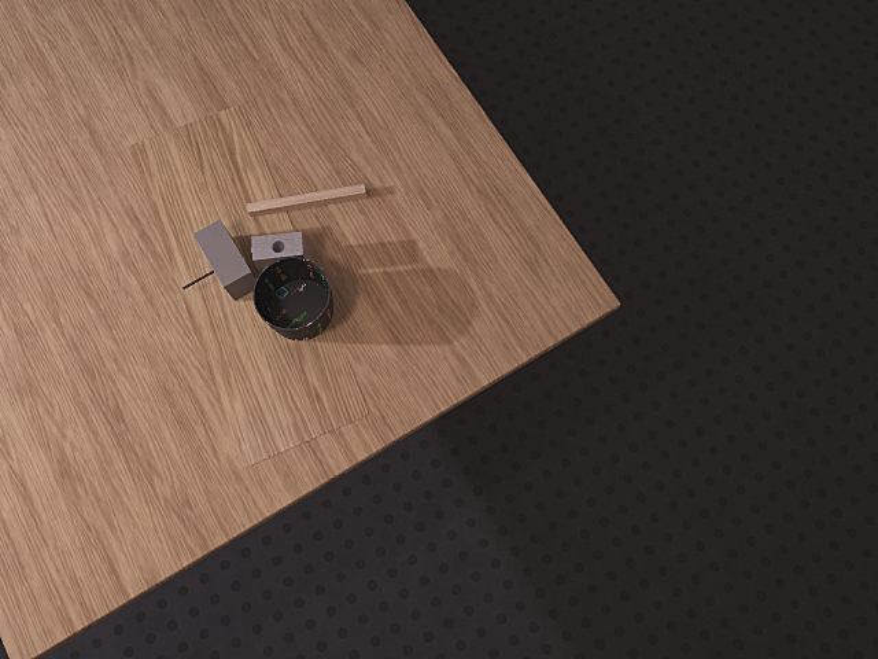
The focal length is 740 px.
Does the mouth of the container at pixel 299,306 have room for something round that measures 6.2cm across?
yes

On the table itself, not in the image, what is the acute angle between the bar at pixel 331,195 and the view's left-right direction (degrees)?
11

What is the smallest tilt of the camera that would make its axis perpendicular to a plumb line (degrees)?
74

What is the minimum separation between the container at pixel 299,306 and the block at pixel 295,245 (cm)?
0.7

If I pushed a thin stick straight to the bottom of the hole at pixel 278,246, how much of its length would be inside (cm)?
2.5

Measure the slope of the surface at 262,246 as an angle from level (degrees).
0

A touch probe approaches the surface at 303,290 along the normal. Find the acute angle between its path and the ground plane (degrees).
90

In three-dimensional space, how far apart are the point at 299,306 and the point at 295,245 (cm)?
10.4

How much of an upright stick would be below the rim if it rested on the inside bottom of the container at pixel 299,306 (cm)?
8.1

